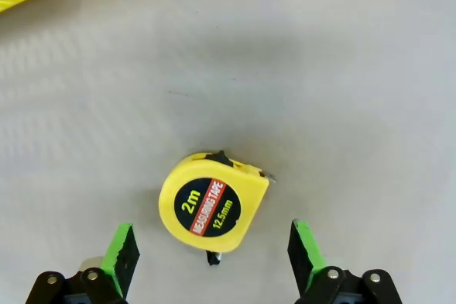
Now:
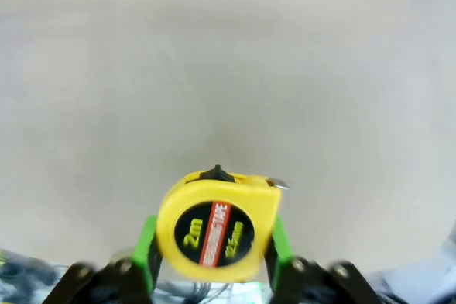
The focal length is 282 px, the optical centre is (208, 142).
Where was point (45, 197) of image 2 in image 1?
hidden
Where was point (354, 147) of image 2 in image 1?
[404, 192]
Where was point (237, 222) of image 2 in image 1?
moved
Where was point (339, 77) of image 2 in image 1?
[377, 110]
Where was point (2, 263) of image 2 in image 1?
out of view
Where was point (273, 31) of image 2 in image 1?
[282, 65]
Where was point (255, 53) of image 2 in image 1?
[263, 100]
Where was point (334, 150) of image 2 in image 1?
[380, 201]
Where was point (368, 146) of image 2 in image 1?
[419, 187]
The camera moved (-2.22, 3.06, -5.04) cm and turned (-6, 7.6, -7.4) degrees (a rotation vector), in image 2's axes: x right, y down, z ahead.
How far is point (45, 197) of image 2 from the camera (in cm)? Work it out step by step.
Match in image 1: hidden, so can't triangulate
Depth by eye ≈ 26.3 cm
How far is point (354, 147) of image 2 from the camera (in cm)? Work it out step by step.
Match in image 1: (404, 192)
Lens distortion: too large to triangulate
Depth by eye ≈ 24.6 cm
